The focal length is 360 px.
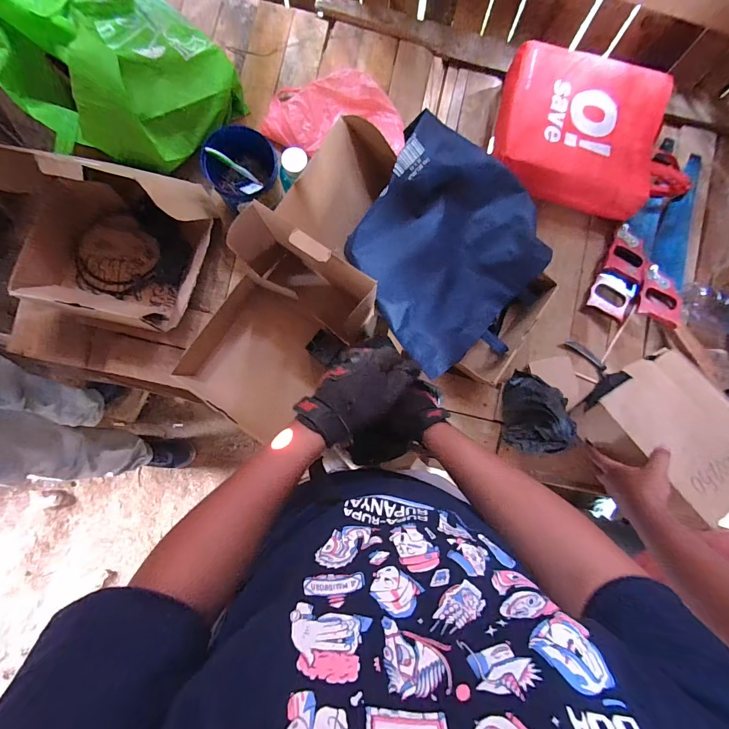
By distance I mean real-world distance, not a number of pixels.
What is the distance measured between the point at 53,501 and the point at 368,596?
1631 mm

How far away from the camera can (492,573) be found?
0.316 metres

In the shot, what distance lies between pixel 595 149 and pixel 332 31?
2.272 feet

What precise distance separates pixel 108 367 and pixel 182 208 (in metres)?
0.404

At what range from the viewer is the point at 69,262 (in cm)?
77.9

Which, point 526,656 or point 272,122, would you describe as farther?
point 272,122

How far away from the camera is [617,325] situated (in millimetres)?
856

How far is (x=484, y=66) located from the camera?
0.882 metres

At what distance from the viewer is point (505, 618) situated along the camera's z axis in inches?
9.86

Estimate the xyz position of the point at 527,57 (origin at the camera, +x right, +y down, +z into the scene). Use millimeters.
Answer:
(360, -678, 793)

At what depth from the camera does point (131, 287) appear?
80.3 centimetres

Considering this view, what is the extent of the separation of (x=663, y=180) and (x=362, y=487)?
1022mm

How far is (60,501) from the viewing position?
1351 mm

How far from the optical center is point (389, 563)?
0.285m

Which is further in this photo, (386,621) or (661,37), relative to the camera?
(661,37)

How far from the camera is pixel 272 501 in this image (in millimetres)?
382

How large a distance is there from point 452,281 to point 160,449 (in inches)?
46.31

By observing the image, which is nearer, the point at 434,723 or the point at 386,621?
the point at 434,723

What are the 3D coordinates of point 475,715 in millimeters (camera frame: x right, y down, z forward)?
(58, 183, 187)

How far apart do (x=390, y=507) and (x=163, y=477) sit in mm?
1319

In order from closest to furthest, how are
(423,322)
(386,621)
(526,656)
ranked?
(526,656) → (386,621) → (423,322)

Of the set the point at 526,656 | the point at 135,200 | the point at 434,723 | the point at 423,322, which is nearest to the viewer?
the point at 434,723

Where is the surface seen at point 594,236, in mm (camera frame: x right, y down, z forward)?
(563, -314, 880)
